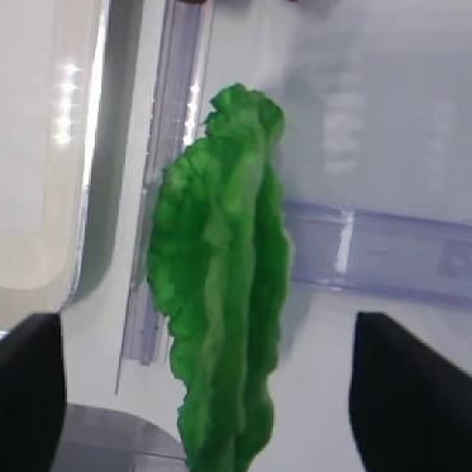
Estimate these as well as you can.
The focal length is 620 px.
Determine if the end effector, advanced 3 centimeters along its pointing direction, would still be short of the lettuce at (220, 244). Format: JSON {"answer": false}
